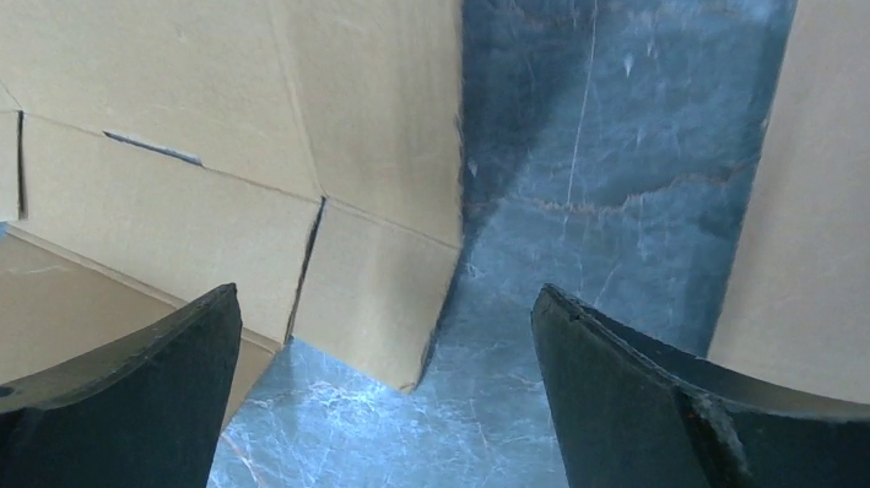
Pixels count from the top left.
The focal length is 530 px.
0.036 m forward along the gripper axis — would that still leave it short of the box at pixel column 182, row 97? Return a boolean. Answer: True
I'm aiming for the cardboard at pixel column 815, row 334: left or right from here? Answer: right
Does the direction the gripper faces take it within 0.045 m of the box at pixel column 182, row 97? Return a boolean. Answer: False
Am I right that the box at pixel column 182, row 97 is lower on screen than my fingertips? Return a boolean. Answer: False
